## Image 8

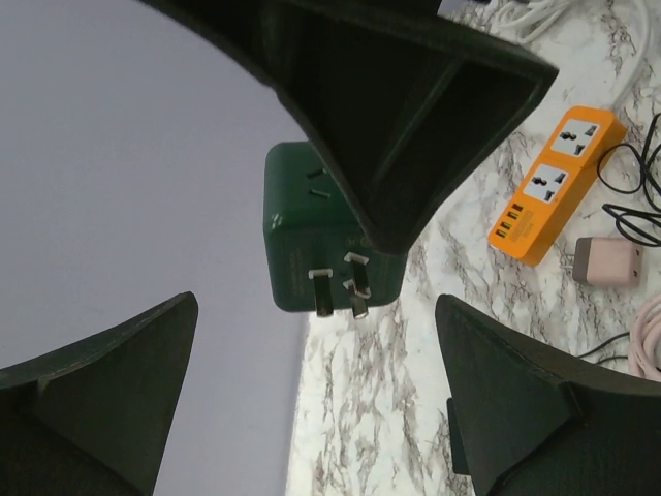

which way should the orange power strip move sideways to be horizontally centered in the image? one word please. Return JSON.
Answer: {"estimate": "left"}
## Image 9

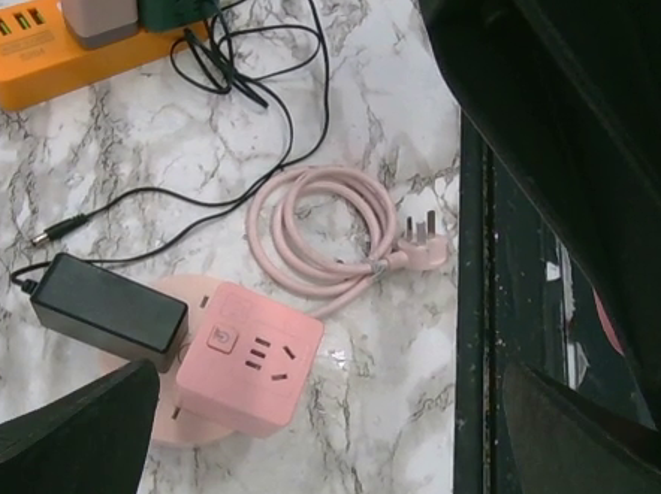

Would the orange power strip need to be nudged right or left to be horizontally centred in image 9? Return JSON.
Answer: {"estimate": "right"}
